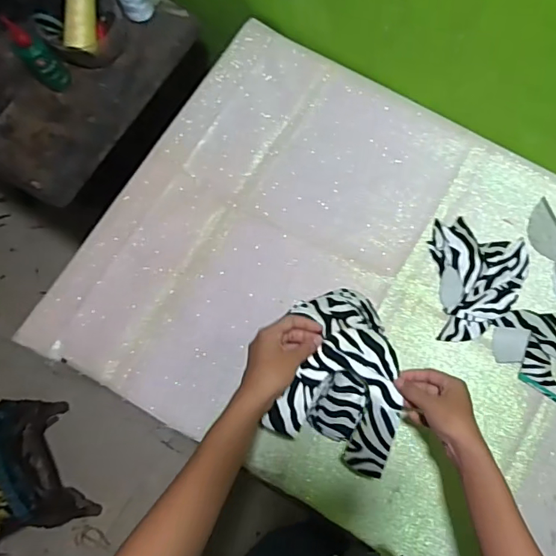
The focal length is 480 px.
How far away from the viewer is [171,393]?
2.331 feet

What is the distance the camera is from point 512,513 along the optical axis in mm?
393

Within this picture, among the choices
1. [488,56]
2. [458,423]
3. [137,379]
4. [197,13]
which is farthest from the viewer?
[197,13]

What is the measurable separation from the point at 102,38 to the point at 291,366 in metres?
0.648

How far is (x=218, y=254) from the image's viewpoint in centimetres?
76.3

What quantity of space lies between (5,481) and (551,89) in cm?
128.3

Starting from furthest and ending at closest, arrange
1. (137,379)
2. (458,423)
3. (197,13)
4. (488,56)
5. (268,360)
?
(197,13) → (137,379) → (488,56) → (268,360) → (458,423)

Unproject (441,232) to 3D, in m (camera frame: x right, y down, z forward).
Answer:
(0.244, -0.065, 0.690)

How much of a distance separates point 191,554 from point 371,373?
265mm

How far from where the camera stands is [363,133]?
0.768 metres

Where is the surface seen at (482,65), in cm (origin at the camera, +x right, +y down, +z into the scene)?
(27.8, -28.2, 64.0)

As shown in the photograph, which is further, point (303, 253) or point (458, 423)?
point (303, 253)

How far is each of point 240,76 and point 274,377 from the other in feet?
1.746

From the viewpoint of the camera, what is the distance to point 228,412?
476 millimetres

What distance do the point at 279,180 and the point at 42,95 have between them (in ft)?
1.375

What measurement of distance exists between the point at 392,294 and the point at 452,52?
0.334 m

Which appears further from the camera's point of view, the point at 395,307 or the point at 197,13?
the point at 197,13

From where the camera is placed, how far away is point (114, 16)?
89.9 cm

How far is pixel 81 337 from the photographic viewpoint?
0.756m

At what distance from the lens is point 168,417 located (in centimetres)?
69.7

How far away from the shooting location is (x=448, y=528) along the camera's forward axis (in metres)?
0.570

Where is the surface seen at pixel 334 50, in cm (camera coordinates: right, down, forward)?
(9.5, -34.3, 78.2)

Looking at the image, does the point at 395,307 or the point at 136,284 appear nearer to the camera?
the point at 395,307
